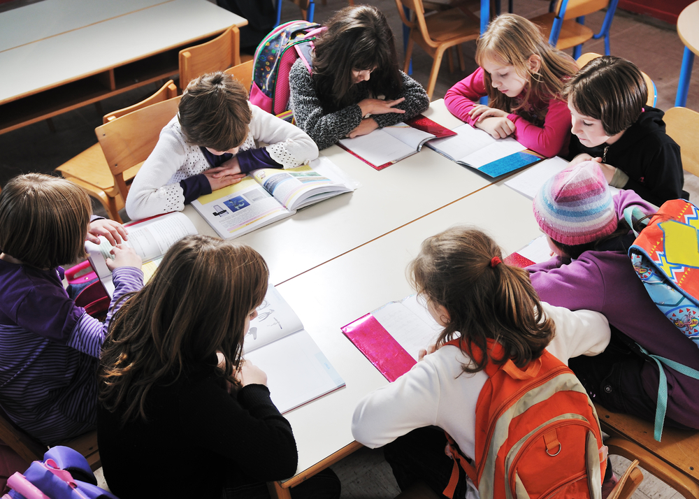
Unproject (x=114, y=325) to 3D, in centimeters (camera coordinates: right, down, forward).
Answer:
(-47, 15, 105)

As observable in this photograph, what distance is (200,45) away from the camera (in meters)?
2.41

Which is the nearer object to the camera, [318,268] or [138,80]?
[318,268]

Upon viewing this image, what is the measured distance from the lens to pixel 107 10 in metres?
3.14

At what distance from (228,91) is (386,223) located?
25.2 inches

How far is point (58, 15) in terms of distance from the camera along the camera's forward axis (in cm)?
310

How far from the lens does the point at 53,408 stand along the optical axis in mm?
1289

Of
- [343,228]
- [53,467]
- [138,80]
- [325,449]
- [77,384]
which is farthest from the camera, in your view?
[138,80]

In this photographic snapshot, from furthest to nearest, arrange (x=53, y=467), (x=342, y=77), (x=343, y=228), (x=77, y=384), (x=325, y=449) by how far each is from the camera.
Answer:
1. (x=342, y=77)
2. (x=343, y=228)
3. (x=77, y=384)
4. (x=325, y=449)
5. (x=53, y=467)

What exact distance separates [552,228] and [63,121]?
346 cm

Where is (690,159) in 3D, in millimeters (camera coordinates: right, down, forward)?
(1176, -309, 1792)

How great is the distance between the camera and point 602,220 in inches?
47.6

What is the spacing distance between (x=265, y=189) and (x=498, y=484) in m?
1.20

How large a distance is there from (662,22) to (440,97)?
243 cm

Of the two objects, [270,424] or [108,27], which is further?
[108,27]

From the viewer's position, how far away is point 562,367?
985mm

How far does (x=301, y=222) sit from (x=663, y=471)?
1.14 meters

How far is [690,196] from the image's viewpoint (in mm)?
2764

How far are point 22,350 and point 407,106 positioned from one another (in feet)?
5.16

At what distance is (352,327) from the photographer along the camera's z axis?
1.32 m

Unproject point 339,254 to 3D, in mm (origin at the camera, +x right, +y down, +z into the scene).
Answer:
(-30, 14, 1549)

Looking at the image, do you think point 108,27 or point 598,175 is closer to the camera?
point 598,175

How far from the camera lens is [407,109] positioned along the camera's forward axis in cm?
211
